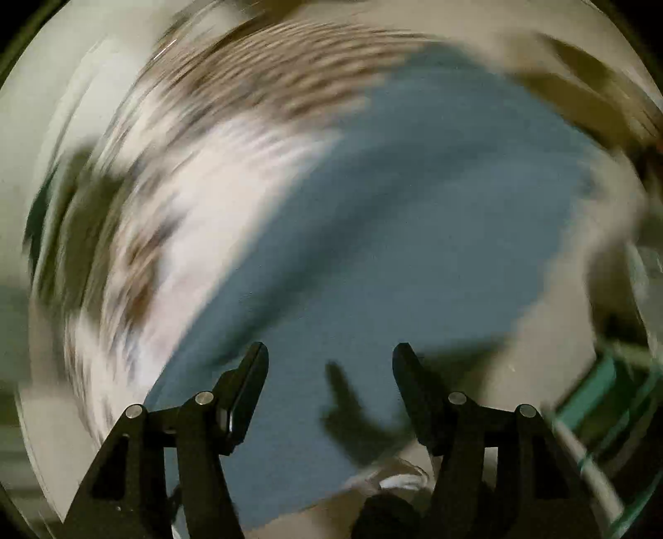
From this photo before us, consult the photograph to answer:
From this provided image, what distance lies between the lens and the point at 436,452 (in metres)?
0.061

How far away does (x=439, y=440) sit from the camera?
0.198 feet

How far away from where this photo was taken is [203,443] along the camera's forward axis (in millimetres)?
54

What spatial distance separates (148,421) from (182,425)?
1.7cm

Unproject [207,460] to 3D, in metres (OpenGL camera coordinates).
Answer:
(-0.031, -0.046, -0.047)

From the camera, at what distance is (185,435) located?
0.055 m

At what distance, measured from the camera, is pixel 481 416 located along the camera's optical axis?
6.1cm

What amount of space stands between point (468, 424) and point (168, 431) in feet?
0.304

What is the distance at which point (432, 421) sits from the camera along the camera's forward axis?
0.217 feet

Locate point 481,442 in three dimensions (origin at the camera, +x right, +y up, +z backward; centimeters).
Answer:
(4.1, -4.5, -5.1)

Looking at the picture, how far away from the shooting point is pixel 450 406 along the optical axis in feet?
0.226

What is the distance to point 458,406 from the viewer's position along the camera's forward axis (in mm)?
67

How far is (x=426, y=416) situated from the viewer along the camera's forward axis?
7.0cm

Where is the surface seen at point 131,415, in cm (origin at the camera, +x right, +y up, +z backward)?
(-6.8, -4.6, -5.8)
